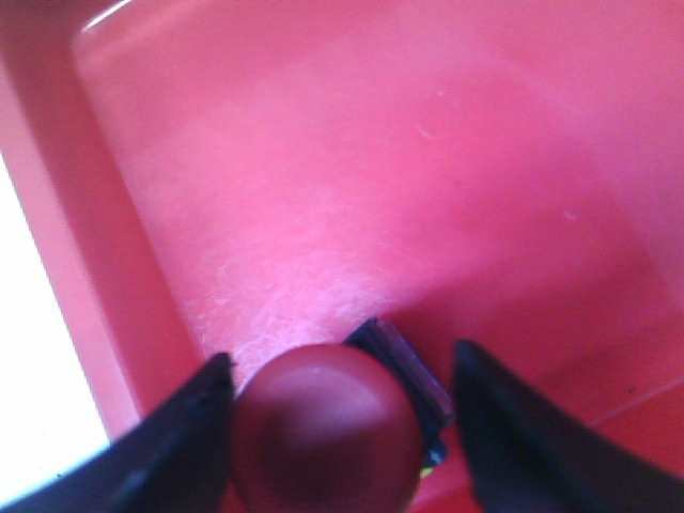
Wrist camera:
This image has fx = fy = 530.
**Question:** How far away along the pointing direction is the red plastic tray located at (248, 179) from the gripper fingertips (millimeters)?
**Answer:** 93 mm

**Question:** Up or down, going by the wrist camera, to point the end effector at the red plastic tray?
**Answer:** up

**Question:** Which side of the fingers is the red plastic tray on, and how far over (millimeters)?
**Answer:** left by 37 mm

